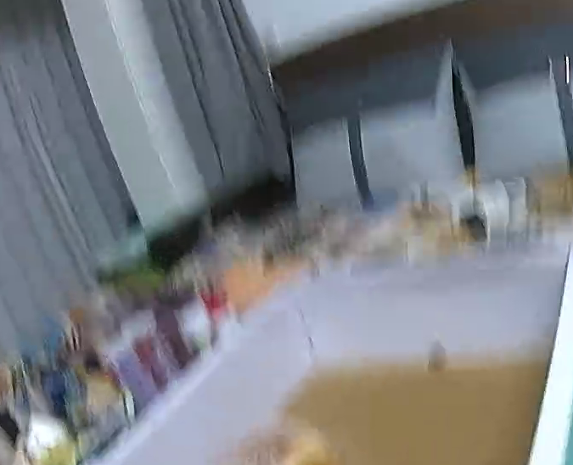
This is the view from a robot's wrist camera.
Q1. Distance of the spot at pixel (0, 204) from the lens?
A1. 104.5 in.

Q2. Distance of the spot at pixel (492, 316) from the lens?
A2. 17.6 in.

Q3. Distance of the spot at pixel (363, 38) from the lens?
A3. 65.3 in.

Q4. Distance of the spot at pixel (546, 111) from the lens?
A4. 47.1 in.

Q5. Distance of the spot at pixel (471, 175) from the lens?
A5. 54.2 in.

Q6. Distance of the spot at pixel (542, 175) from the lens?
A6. 47.5 in.

